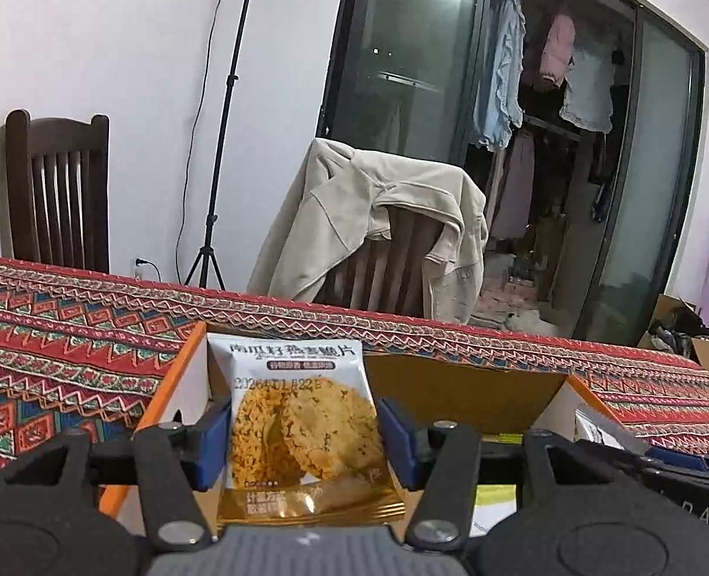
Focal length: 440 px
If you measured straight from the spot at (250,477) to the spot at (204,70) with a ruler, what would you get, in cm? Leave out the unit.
166
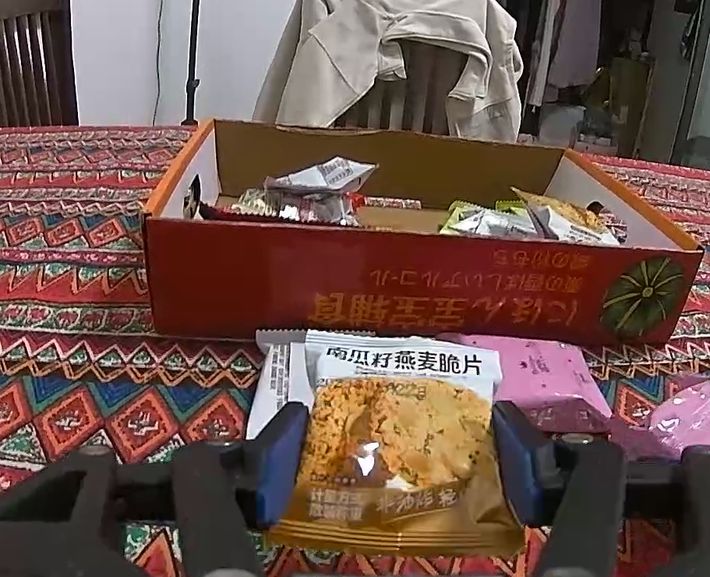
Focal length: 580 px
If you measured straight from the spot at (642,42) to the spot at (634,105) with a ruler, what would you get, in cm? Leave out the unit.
48
